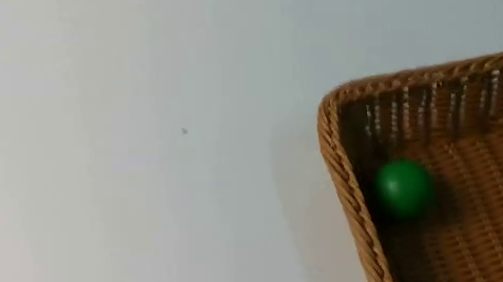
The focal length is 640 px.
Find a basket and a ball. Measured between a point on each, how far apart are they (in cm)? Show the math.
Basket: at (345, 181), depth ≈ 42.8 cm
Ball: at (403, 187), depth ≈ 45.0 cm
Gap in the image plane ≈ 4.2 cm
Depth gap = 45.0 - 42.8 = 2.2 cm
Total distance = √(gap in the image plane² + depth gap²) = √(4.2² + 2.2²) = 4.7 cm
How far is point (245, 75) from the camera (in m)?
0.540
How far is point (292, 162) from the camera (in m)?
0.503
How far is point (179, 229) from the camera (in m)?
0.470
